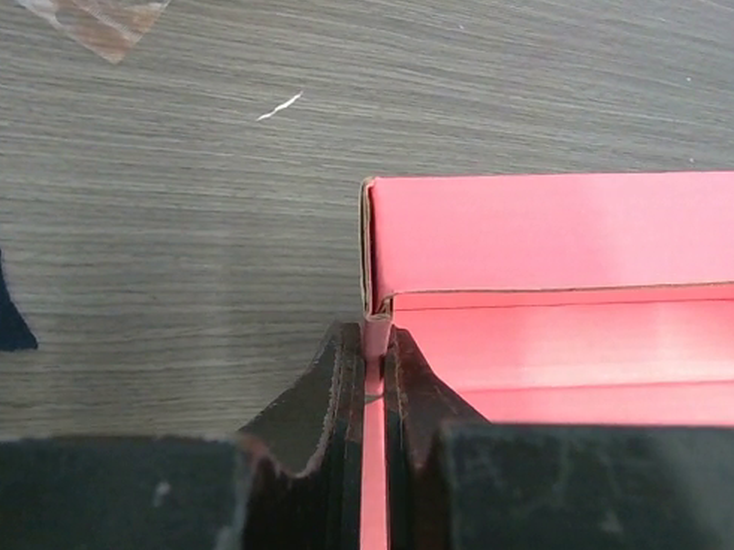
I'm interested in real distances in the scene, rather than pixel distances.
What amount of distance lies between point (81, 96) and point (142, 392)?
11.7cm

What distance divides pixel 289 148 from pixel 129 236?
75mm

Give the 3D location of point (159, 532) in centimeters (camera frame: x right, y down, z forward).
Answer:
(-1.1, 1.4, 3.1)

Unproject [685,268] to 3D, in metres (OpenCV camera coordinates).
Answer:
(0.051, -0.001, 0.092)

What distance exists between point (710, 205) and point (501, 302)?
0.069 m

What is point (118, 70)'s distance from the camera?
0.778ft

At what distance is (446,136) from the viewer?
278 millimetres

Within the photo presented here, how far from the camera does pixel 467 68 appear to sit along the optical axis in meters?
0.295

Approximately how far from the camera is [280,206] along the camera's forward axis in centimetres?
24.2

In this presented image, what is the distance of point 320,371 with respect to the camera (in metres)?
0.112

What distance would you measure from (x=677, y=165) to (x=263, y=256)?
240 millimetres

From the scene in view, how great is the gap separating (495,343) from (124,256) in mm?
138

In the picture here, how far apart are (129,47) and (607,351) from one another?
216mm

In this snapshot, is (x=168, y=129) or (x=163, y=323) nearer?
(x=163, y=323)

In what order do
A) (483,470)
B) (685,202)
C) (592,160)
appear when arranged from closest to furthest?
(483,470) < (685,202) < (592,160)

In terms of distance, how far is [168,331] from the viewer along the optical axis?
0.215 metres

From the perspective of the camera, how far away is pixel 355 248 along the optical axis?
0.811ft

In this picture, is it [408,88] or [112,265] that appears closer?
[112,265]

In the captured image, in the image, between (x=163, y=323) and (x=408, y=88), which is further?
(x=408, y=88)

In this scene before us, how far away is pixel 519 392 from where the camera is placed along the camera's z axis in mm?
165

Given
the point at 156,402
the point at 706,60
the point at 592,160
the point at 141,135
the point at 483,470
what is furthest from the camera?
the point at 706,60

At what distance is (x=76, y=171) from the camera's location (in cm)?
22.1

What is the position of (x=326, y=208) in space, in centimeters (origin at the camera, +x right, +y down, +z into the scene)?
(-1.7, -2.8, 24.8)
